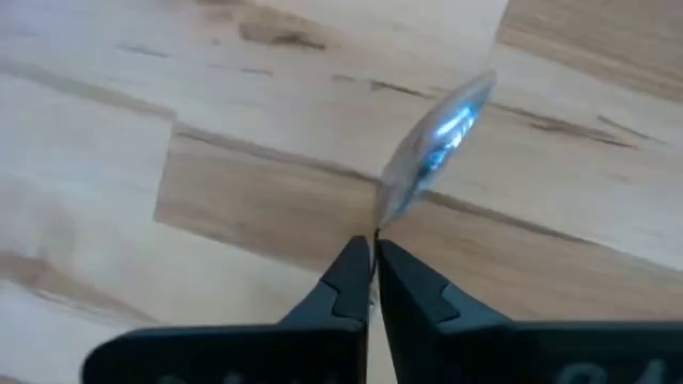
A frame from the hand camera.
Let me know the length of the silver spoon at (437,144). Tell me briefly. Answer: Somewhere around 0.062 m.
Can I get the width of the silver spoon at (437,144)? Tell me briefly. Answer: 0.016 m, roughly.
